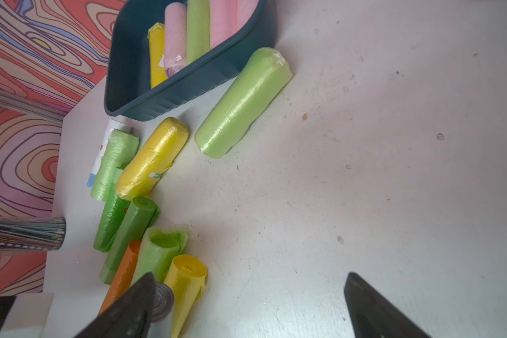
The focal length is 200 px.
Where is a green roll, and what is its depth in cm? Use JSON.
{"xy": [264, 76], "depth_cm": 24.3}
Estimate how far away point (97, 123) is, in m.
0.565
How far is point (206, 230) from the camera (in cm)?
29.7
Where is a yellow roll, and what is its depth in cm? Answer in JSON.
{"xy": [153, 160], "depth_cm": 33.2}
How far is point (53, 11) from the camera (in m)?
0.470
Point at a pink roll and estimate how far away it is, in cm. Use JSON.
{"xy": [175, 10], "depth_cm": 35.5}
